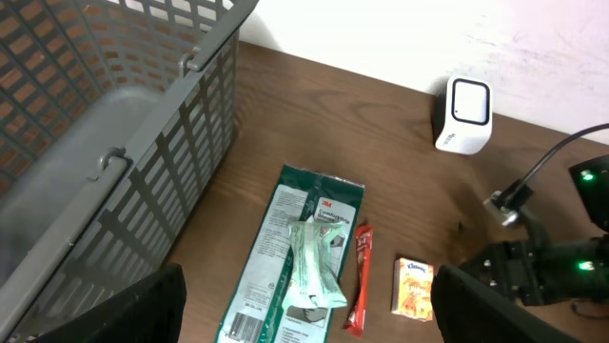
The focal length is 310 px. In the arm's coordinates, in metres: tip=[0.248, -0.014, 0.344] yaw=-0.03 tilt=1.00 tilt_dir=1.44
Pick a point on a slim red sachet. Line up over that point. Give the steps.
Slim red sachet: pixel (354, 325)
Going straight down, the gripper lands at: (262, 338)
Error right in the picture ≈ 0.117 m
Error up in the picture ≈ 0.016 m
Picture right, in the arm's axes = (cos(yaw), sin(yaw)) = (cos(-0.03), sin(-0.03)) = (1.000, -0.030)
Picture up, in the arm's axes = (-sin(yaw), cos(yaw)) = (0.030, 1.000)
Move = error right * picture right + error up * picture up = 0.117 * (1.000, -0.030) + 0.016 * (0.030, 1.000) = (0.117, 0.012) m
New position = tip + move = (0.248, -0.014) + (0.117, 0.012) = (0.365, -0.002) m
Distance to move = sqrt(0.117^2 + 0.012^2) = 0.118 m
Lined up to begin with (within 0.02 m)? 0.118 >= 0.02, so no
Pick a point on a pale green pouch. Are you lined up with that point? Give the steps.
Pale green pouch: pixel (314, 290)
Going straight down, the gripper lands at: (262, 338)
Error right in the picture ≈ 0.060 m
Error up in the picture ≈ 0.053 m
Picture right, in the arm's axes = (cos(yaw), sin(yaw)) = (cos(-0.03), sin(-0.03)) = (1.000, -0.030)
Picture up, in the arm's axes = (-sin(yaw), cos(yaw)) = (0.030, 1.000)
Move = error right * picture right + error up * picture up = 0.060 * (1.000, -0.030) + 0.053 * (0.030, 1.000) = (0.062, 0.051) m
New position = tip + move = (0.248, -0.014) + (0.062, 0.051) = (0.310, 0.037) m
Distance to move = sqrt(0.062^2 + 0.051^2) = 0.080 m
Lined up (within 0.02 m)? 0.080 >= 0.02, so no
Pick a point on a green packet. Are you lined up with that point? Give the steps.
Green packet: pixel (320, 195)
Going straight down, the gripper lands at: (262, 338)
Error right in the picture ≈ 0.076 m
Error up in the picture ≈ 0.202 m
Picture right, in the arm's axes = (cos(yaw), sin(yaw)) = (cos(-0.03), sin(-0.03)) = (1.000, -0.030)
Picture up, in the arm's axes = (-sin(yaw), cos(yaw)) = (0.030, 1.000)
Move = error right * picture right + error up * picture up = 0.076 * (1.000, -0.030) + 0.202 * (0.030, 1.000) = (0.082, 0.200) m
New position = tip + move = (0.248, -0.014) + (0.082, 0.200) = (0.330, 0.186) m
Distance to move = sqrt(0.082^2 + 0.200^2) = 0.216 m
Lined up (within 0.02 m)? 0.216 >= 0.02, so no
